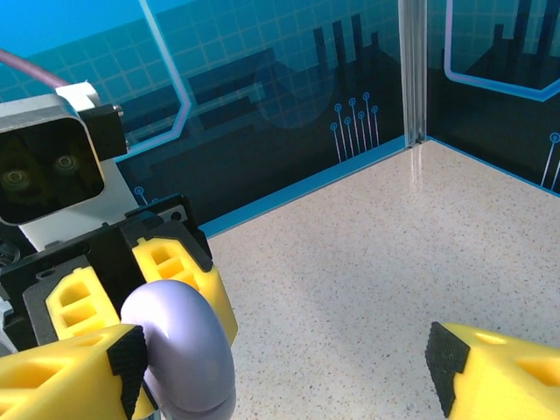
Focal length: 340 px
> Hey, is the lilac earbud @ (189,376) within 0.04 m of your fingertips right now? Write 1 for yes and 0 for no.
1
